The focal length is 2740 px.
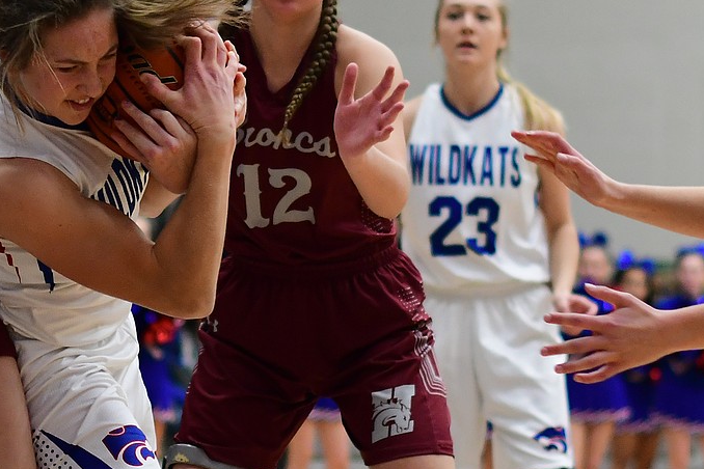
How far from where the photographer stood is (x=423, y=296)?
6.51m

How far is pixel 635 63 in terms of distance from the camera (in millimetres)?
23314

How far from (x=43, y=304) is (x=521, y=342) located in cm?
442

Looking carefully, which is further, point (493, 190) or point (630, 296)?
point (493, 190)

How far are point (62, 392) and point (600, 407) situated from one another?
38.9ft

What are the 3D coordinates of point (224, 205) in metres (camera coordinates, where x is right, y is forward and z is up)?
(-0.22, 4.68, 0.05)

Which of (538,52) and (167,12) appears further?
(538,52)

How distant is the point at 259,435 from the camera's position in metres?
6.24

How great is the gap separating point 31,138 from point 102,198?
29 cm

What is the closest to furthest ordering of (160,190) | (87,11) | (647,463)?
(87,11), (160,190), (647,463)

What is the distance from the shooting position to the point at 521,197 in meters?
9.64

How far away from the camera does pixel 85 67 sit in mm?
4560

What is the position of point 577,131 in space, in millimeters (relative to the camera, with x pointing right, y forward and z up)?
(1956, 23715, 895)

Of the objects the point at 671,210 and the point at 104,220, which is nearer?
the point at 104,220

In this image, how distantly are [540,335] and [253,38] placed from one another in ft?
9.42

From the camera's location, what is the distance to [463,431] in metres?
8.99

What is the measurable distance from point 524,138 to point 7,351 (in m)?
1.39

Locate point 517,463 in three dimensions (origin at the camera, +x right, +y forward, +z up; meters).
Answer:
(0.51, 8.47, -0.71)

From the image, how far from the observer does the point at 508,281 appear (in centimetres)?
940

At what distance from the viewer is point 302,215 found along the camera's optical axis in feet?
20.7

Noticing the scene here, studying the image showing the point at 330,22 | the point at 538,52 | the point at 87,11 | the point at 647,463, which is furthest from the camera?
the point at 538,52

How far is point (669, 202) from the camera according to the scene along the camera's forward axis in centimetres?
579

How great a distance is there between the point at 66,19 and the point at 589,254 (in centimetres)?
1397
